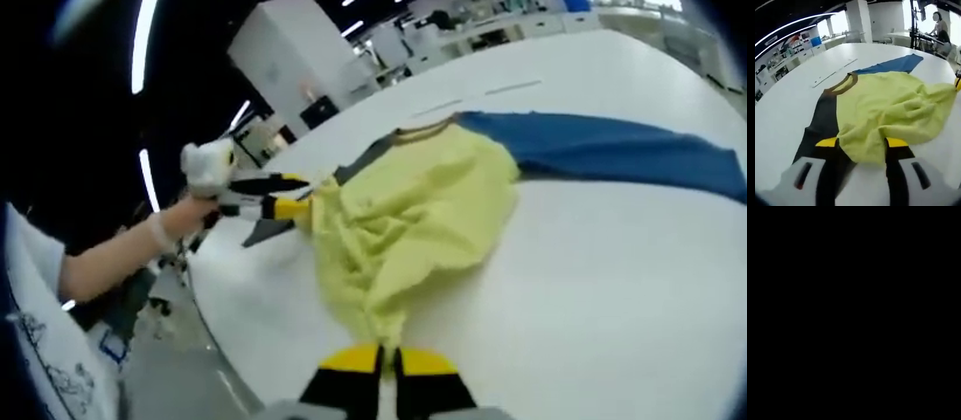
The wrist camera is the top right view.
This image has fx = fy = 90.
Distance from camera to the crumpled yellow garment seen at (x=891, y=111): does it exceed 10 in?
no
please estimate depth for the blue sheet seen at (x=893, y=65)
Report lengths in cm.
35 cm
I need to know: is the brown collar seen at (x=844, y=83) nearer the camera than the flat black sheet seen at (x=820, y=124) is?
no
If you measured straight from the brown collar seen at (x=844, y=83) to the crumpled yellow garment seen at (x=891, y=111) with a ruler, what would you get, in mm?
191 mm
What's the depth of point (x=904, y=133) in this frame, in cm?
14 cm
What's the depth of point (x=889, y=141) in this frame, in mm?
103 mm
